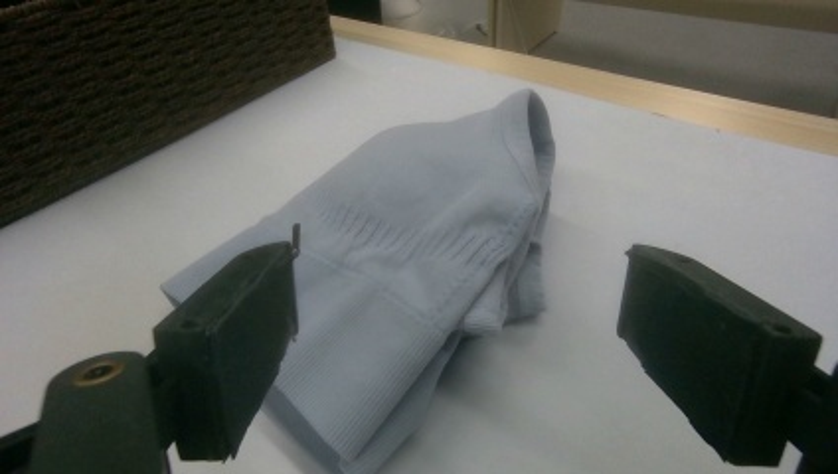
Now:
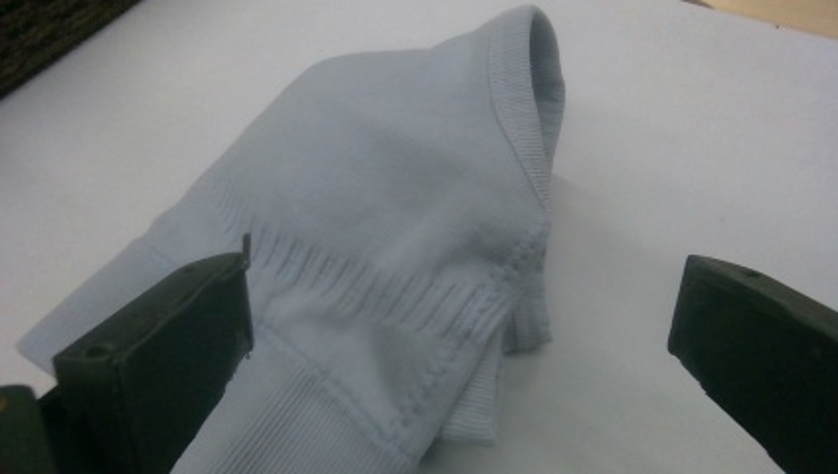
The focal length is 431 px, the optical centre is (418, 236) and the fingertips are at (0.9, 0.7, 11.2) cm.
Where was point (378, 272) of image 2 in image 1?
[424, 233]
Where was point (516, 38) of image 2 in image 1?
[519, 105]
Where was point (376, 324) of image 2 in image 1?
[418, 259]
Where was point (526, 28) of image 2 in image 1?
[526, 100]
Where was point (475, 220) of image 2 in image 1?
[489, 197]
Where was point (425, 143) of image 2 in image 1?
[457, 160]
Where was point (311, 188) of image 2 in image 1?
[377, 186]
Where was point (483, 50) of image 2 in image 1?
[498, 114]
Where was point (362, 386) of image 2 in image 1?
[410, 294]
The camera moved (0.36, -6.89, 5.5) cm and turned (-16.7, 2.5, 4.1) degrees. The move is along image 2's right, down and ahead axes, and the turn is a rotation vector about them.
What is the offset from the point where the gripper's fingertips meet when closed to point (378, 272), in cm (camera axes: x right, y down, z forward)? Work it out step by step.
In image 1: (424, 233)
Lens distortion: small
With the camera's turn undone = (424, 233) rotated by (16.7, -2.5, -4.1) degrees = (400, 104)
Parallax in y = 104 − 272 = -168 px
Pixels from centre = 104 − 236 = -132 px
Depth = (focal length × move down − pixels from centre × move ahead) / parallax = (431 × (-6.89) − (-132) × 5.5) / (-168) = (-2969.59 − (-726)) / (-168) = -2243.59 / (-168) = 13.4 cm
Right of the camera = (x − centre x) × depth / focal length = (378 − 418) × 13.4 / 431 = -1.2 cm
Down from the camera = (y − centre y) × depth / focal length = (272 − 236) × 13.4 / 431 = 1.1 cm
Offset = (right, down, depth) − fingertips = (-1.2, 1.1, 13.4) − (0.9, 0.7, 11.2) = (-2.1, 0.4, 2.2) cm
Between the fingers? no
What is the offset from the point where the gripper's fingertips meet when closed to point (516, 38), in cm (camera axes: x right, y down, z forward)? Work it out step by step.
In image 1: (519, 105)
Lens distortion: small
With the camera's turn undone = (519, 105) rotated by (16.7, -2.5, -4.1) degrees = (497, -56)
Parallax in y = -56 − 38 = -94 px
Pixels from centre = -56 − 236 = -292 px
Depth = (focal length × move down − pixels from centre × move ahead) / parallax = (431 × (-6.89) − (-292) × 5.5) / (-94) = (-2969.59 − (-1606)) / (-94) = -1363.59 / (-94) = 14.5 cm
Right of the camera = (x − centre x) × depth / focal length = (516 − 418) × 14.5 / 431 = 3.3 cm
Down from the camera = (y − centre y) × depth / focal length = (38 − 236) × 14.5 / 431 = -6.7 cm
Offset = (right, down, depth) − fingertips = (3.3, -6.7, 14.5) − (0.9, 0.7, 11.2) = (2.4, -7.4, 3.3) cm
Between the fingers? no
